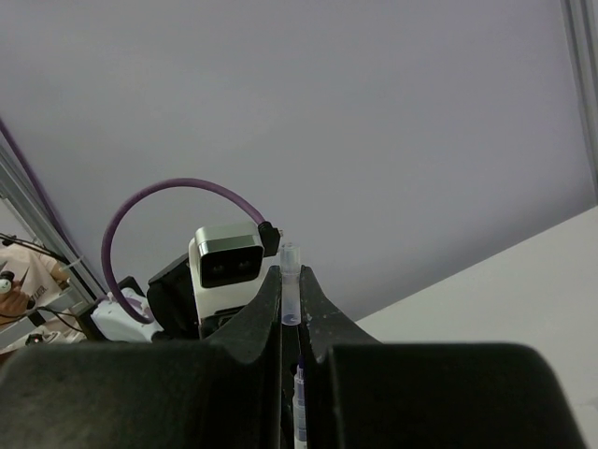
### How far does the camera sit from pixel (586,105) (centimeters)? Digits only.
69.1

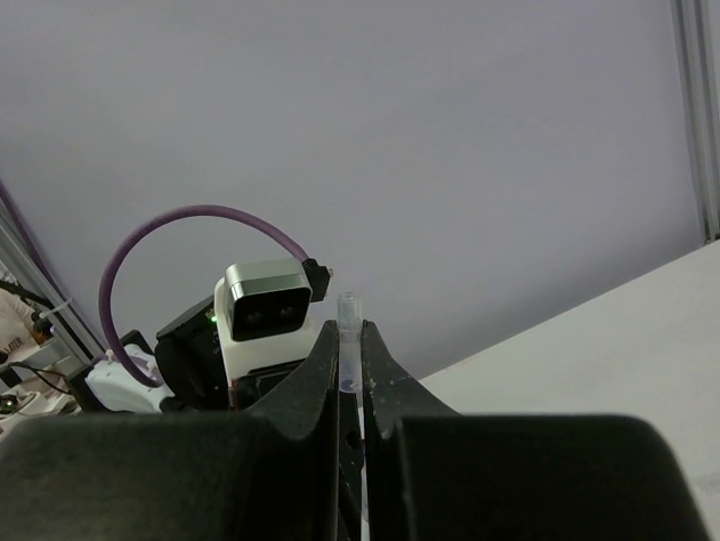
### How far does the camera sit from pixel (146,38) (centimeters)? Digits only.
55.8

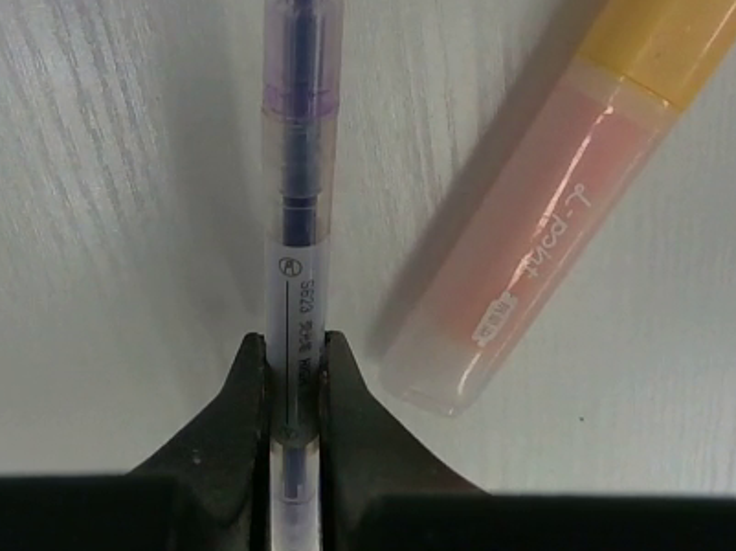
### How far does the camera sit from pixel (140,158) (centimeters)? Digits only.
13.7

